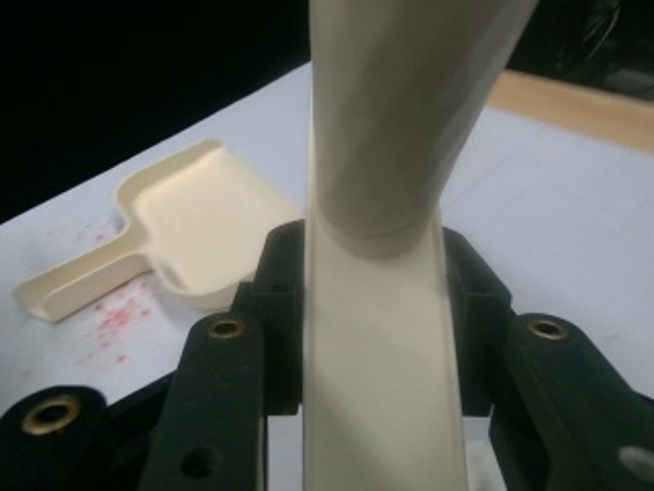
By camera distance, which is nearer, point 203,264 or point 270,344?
point 270,344

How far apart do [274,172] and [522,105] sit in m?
0.23

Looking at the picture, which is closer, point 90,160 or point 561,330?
point 561,330

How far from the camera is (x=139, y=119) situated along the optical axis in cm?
60.4

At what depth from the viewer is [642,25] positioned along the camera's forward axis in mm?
1473

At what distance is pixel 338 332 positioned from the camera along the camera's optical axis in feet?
0.27

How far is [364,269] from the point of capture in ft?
0.30

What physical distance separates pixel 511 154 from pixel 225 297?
22.6 centimetres

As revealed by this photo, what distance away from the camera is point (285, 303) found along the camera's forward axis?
0.266 feet

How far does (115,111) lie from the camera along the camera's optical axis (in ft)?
1.89

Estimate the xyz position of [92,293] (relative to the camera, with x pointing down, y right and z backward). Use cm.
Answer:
(3.1, -15.0, -28.2)

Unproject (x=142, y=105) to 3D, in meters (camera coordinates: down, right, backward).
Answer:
(-0.191, -0.252, -0.601)

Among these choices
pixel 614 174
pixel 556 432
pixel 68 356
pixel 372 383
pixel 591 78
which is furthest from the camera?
pixel 591 78

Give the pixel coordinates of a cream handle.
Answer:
(381, 338)

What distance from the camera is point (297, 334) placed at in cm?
8.2

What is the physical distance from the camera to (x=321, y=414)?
7.4cm

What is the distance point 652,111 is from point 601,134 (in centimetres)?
5.4

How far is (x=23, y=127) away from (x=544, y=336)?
597 millimetres
